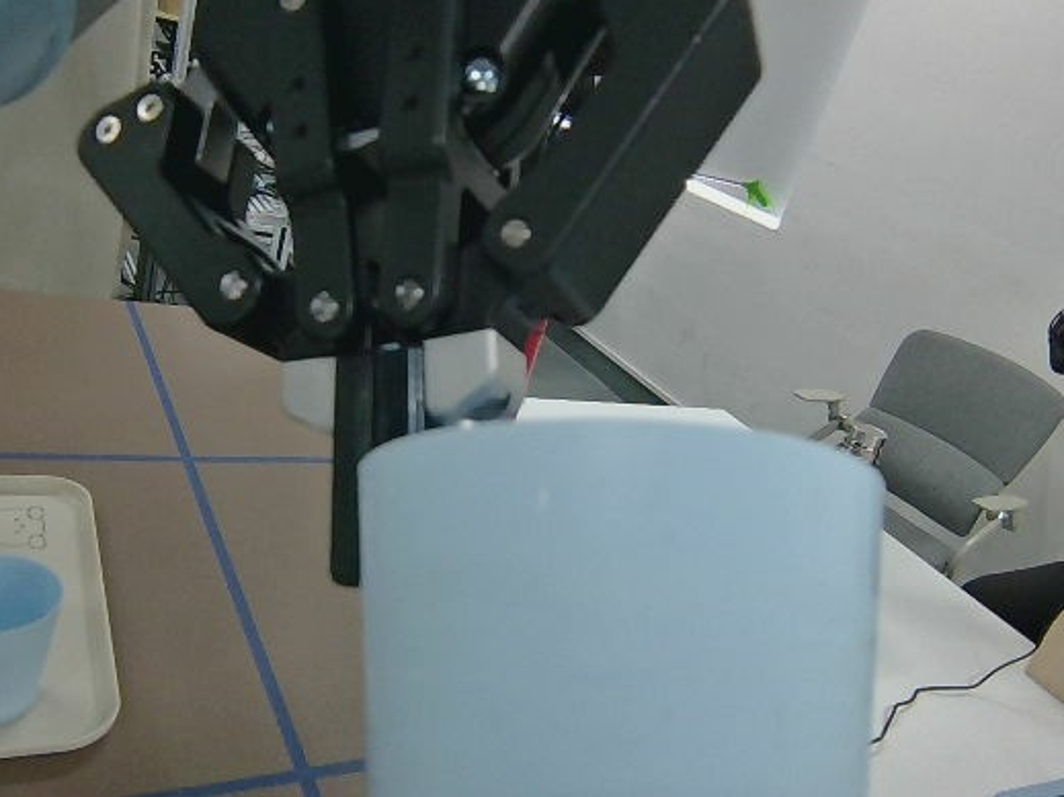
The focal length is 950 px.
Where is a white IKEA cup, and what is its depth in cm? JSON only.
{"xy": [622, 611], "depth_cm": 11.0}
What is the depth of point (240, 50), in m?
0.186
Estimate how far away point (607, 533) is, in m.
0.110
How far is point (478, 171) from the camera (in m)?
0.166
